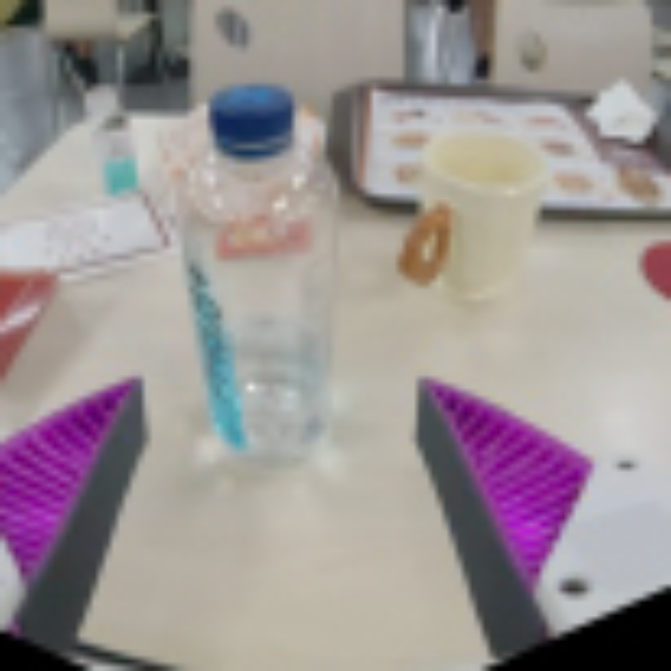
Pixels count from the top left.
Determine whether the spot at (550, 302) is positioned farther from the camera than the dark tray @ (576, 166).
No.

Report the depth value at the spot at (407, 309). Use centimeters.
The camera is 41.8 cm from the spot at (407, 309).

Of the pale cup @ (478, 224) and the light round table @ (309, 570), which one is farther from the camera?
My answer is the pale cup.

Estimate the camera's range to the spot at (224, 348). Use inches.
About 9.3 in from the camera.

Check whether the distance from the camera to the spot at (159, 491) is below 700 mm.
Yes.

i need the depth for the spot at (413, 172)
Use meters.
I'd say 0.549 m.

